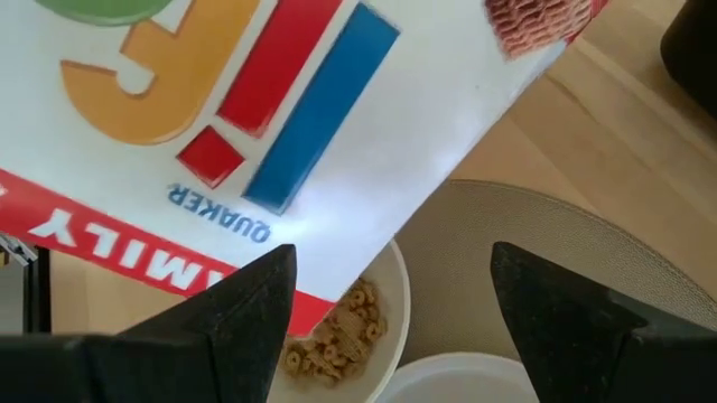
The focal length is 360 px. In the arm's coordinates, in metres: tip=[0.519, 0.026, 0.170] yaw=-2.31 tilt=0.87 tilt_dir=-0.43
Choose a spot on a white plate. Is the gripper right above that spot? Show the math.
White plate: pixel (459, 376)
Where the gripper would land: (451, 329)
Error right in the picture ≈ 0.004 m
Error up in the picture ≈ -0.029 m
Picture right, in the arm's axes = (cos(yaw), sin(yaw)) = (cos(-2.31), sin(-2.31)) = (-0.674, -0.739)
Picture up, in the arm's axes = (-sin(yaw), cos(yaw)) = (0.739, -0.674)
Move = error right × picture right + error up × picture up = 0.004 × (-0.674, -0.739) + (-0.029) × (0.739, -0.674) = (-0.024, 0.017) m
Goal = tip + move = (0.519, 0.026) + (-0.024, 0.017) = (0.495, 0.043) m
Distance to move = √((-0.024)² + 0.017²) = 0.029 m
Lined up (within 0.02 m)? 0.029 ≥ 0.02, so no
